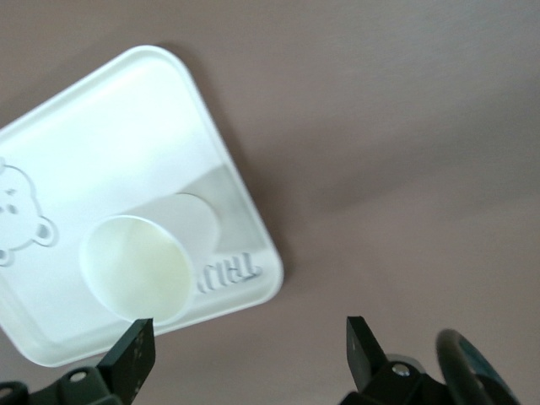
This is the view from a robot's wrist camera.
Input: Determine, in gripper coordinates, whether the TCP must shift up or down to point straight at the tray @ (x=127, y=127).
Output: Shift up.
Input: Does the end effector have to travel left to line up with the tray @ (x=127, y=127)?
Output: Yes
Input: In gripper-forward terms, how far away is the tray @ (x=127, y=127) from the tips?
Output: 0.106 meters or so.
